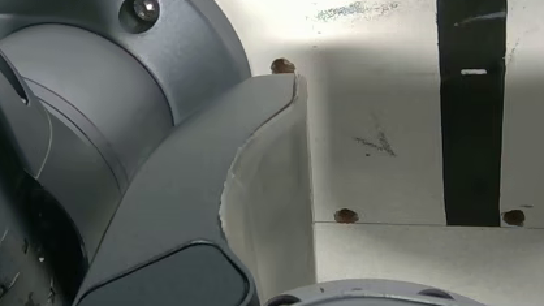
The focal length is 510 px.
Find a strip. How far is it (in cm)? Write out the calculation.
Location: (470, 11)
Edges: (436, 20), (506, 20)
Apparent size = 506 - 436 = 70 px
Real size: about 2.0 cm
Distance from the camera = focal length * real size / apparent size = 510 * 2.0 / 70 = 14.6 cm
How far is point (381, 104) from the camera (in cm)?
17.6
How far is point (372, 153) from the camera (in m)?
0.19
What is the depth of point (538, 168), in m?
0.18
